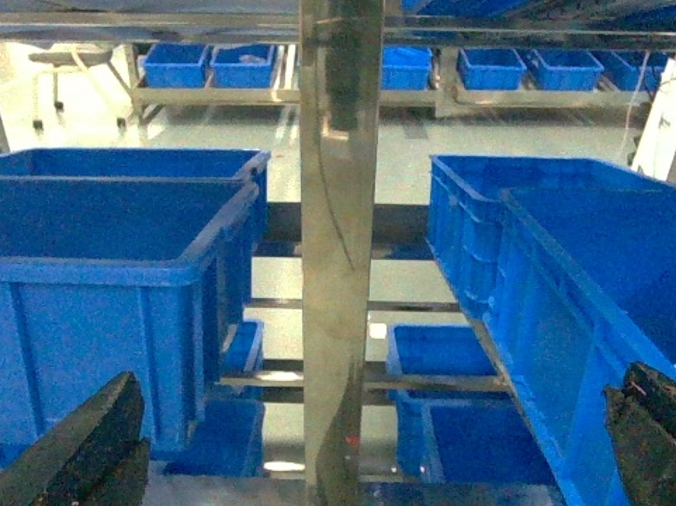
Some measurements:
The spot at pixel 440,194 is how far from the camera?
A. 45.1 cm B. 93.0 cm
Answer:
B.
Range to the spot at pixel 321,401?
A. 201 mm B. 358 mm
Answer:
B.
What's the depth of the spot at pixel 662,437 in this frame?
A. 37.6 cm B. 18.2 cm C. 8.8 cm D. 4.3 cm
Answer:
C.
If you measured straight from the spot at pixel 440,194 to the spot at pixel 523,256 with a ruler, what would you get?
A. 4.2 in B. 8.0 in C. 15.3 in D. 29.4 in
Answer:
C.
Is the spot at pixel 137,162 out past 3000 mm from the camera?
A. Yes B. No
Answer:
B.
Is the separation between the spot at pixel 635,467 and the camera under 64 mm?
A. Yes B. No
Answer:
B.
